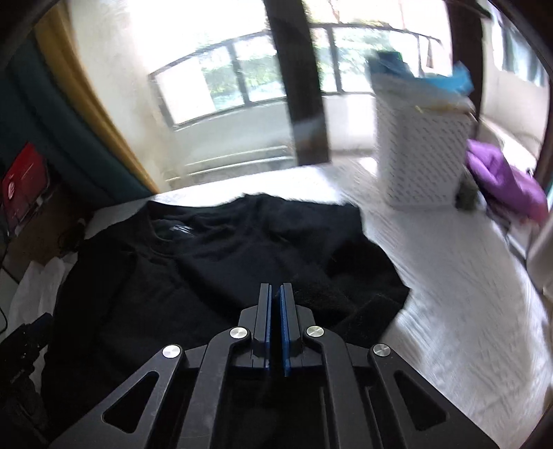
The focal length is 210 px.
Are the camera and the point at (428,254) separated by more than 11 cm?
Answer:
yes
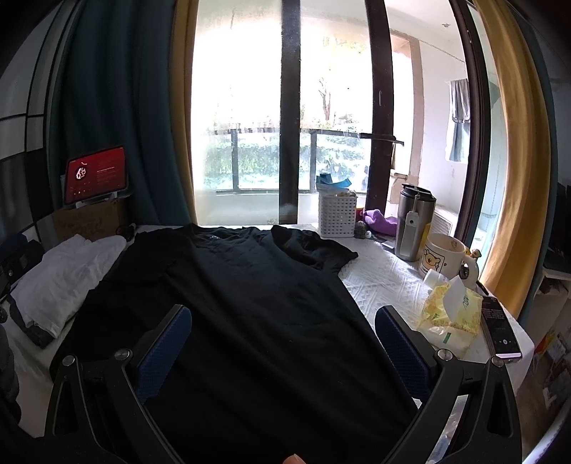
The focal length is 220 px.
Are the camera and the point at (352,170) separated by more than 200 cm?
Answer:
no
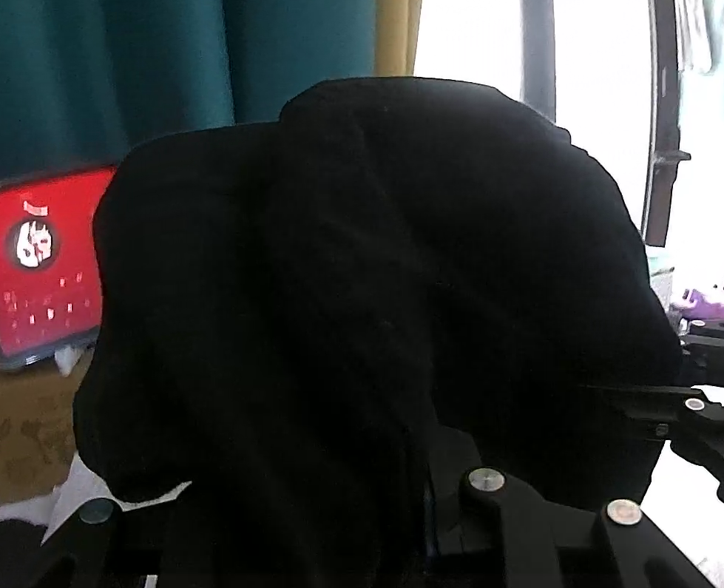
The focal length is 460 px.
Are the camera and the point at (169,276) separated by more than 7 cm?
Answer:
yes
